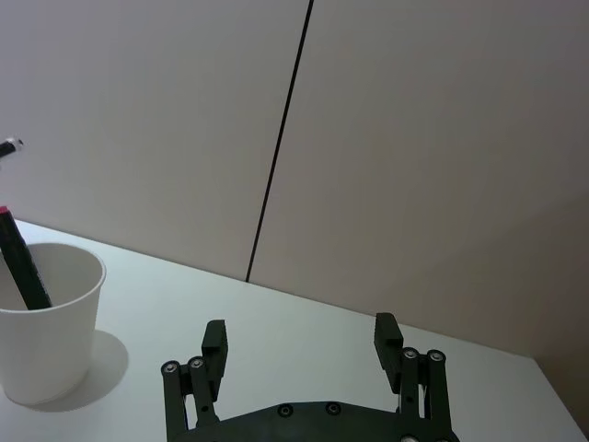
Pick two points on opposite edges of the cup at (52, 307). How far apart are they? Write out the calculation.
True size ≈ 13.1 cm
Endpoints: (52, 243), (52, 399)
Size in pixels = 399 − 243 = 156 px
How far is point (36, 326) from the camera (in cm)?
24.8
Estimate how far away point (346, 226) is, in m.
0.47
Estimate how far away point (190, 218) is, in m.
0.49
